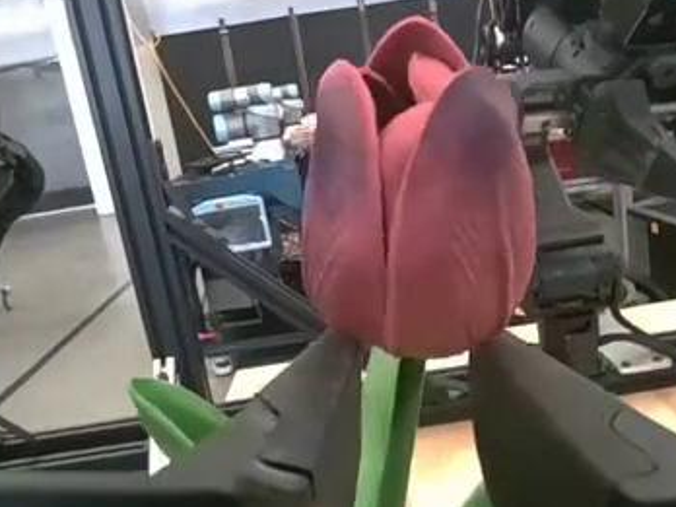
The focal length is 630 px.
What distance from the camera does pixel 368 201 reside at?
0.303 feet

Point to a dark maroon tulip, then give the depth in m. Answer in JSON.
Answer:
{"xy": [412, 212], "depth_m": 0.090}

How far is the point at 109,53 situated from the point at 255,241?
223.1 centimetres

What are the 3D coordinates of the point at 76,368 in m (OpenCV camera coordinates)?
(-1.269, 0.556, 3.102)

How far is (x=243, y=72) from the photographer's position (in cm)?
382.7

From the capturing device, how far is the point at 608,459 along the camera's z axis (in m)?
0.061

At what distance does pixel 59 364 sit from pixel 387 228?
3458 millimetres

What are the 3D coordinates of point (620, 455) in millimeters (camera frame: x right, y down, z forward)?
(28, 20, 62)

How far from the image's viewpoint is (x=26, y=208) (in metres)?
0.686

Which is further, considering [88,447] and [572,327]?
[88,447]

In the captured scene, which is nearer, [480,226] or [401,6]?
[480,226]

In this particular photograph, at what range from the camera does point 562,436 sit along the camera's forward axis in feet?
0.222

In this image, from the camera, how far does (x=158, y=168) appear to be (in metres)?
0.527

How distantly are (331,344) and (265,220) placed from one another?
8.590 ft

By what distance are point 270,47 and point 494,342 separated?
13.113 feet

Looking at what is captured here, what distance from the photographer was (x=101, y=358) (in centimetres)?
317.9

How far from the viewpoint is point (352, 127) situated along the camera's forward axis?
9.4cm

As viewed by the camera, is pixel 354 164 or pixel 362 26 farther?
pixel 362 26
